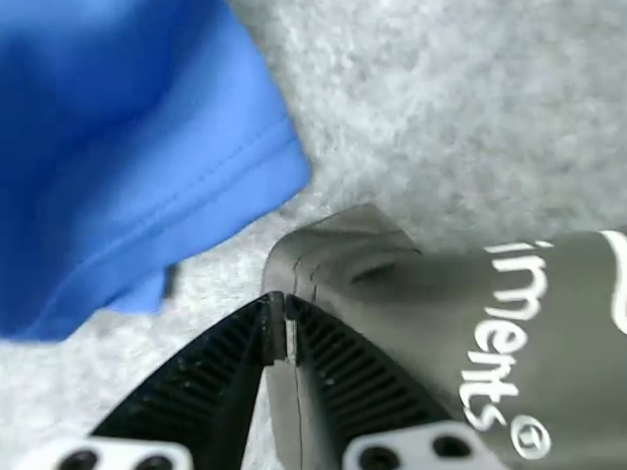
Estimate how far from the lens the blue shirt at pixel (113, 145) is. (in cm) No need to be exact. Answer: 13cm
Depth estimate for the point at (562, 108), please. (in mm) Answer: 129mm
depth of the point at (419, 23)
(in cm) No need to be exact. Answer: 12cm
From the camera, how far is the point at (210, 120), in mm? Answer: 125mm
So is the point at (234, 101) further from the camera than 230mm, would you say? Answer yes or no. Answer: no
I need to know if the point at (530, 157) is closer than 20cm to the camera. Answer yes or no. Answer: yes
